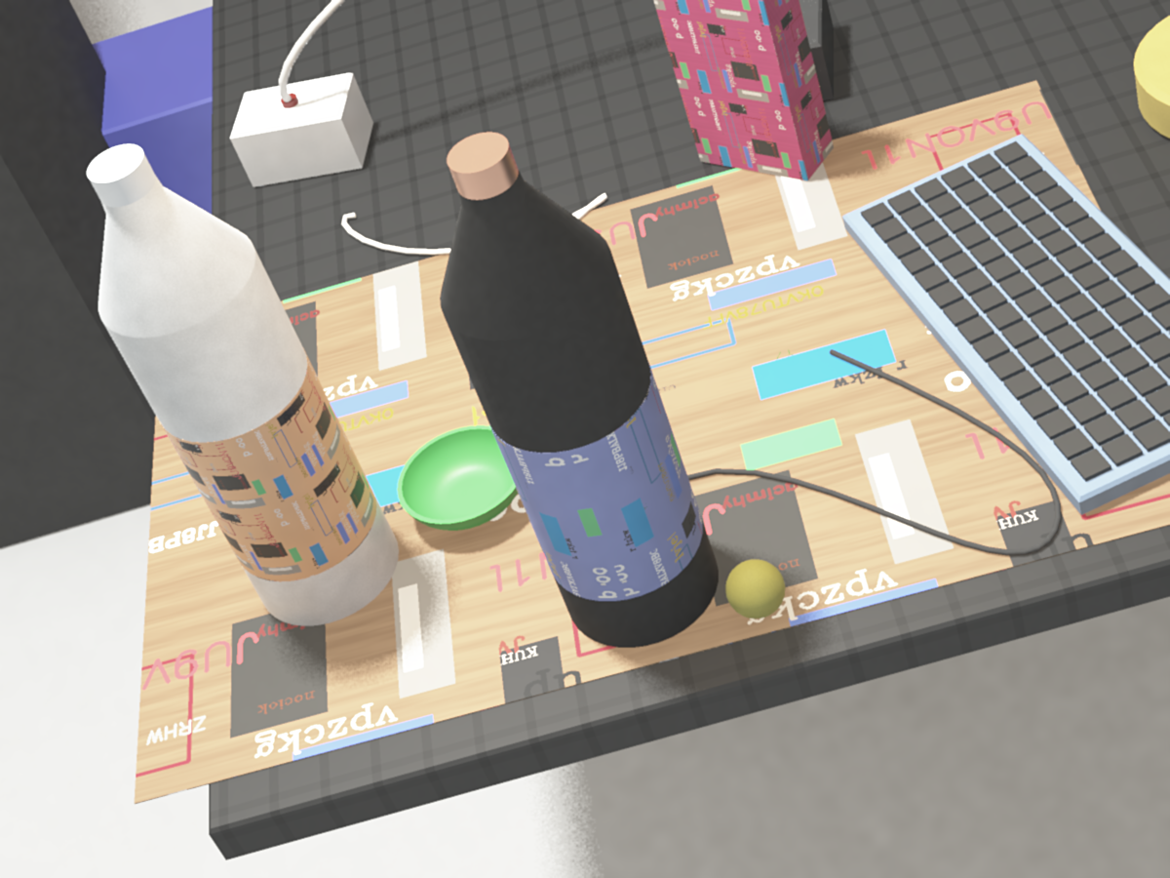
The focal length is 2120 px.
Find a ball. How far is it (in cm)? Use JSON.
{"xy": [755, 588], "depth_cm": 113.3}
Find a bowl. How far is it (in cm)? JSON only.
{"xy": [456, 480], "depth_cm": 129.2}
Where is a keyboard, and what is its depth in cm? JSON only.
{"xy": [1037, 312], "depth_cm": 124.3}
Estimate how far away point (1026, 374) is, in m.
1.21
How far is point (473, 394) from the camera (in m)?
1.35
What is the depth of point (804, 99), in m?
1.38
